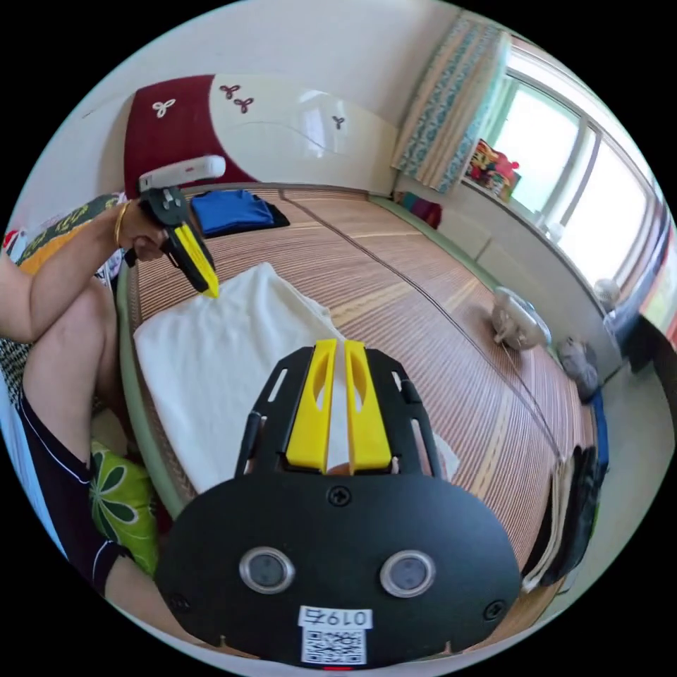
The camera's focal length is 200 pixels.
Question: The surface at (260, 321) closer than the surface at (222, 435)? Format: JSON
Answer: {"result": false}

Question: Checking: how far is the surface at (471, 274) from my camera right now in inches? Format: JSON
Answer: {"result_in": 51.7}

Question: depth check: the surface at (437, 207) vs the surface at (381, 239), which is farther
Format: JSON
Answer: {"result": "surface at (437, 207)"}

